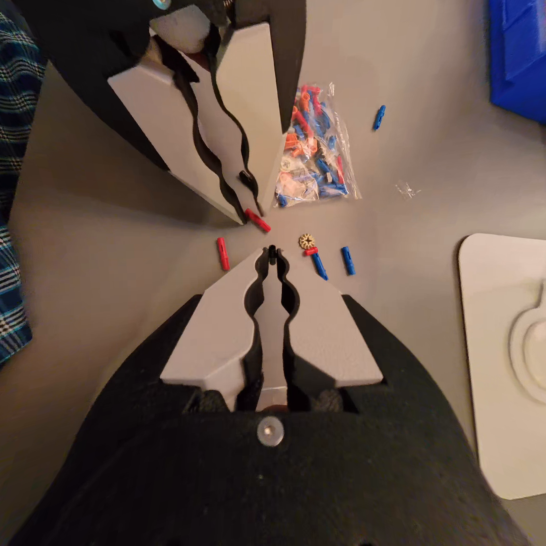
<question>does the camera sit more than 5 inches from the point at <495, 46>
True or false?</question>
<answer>true</answer>
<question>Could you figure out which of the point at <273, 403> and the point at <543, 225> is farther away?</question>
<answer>point at <543, 225></answer>
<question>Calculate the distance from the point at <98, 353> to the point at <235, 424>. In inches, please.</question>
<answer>5.5</answer>
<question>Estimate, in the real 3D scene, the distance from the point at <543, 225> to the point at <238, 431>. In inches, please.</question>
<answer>14.6</answer>
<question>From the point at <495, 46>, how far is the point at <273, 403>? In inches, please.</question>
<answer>17.2</answer>
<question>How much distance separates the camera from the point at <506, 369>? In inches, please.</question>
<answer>8.1</answer>
